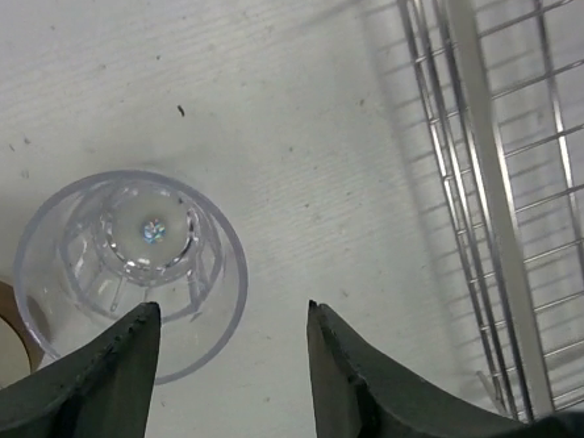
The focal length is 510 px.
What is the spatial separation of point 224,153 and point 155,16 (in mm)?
72

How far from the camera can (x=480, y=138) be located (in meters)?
0.174

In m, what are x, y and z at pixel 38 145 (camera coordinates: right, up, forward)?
(-0.126, 0.037, 0.248)

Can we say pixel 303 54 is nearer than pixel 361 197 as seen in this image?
Yes

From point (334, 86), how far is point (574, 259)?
0.597 feet

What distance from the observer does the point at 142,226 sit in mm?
266

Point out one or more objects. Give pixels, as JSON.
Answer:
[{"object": "clear tumbler", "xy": [132, 268]}]

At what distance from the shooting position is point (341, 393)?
99mm

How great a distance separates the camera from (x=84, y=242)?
10.31 inches

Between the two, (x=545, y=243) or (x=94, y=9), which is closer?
(x=94, y=9)

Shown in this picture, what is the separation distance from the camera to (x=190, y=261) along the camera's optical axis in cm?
27.5

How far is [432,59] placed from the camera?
0.902 ft

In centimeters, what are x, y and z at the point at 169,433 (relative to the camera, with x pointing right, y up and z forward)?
(-7.4, -12.9, 29.5)

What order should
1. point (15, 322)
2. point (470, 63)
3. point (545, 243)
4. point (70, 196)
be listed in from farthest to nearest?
point (545, 243)
point (70, 196)
point (15, 322)
point (470, 63)

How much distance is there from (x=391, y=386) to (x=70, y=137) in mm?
218

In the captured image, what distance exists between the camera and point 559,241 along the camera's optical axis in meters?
0.314

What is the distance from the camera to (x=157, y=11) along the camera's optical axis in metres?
0.246

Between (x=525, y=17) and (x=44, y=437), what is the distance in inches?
11.56
